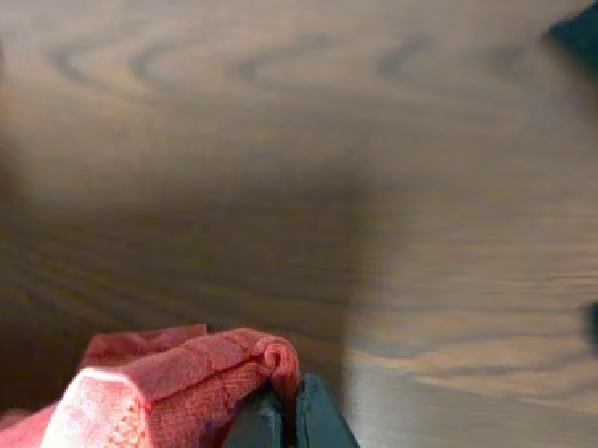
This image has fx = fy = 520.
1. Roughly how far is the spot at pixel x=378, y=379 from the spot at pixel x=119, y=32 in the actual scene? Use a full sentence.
The direct distance between the spot at pixel x=378, y=379 and the spot at pixel x=119, y=32 works out to 0.411 m.
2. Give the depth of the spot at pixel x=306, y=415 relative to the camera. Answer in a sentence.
The distance from the camera to the spot at pixel x=306, y=415 comes out to 0.076 m.
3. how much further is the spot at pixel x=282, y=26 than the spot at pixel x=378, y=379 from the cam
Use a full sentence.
Relative to the camera, the spot at pixel x=282, y=26 is deeper than the spot at pixel x=378, y=379 by 0.080 m.
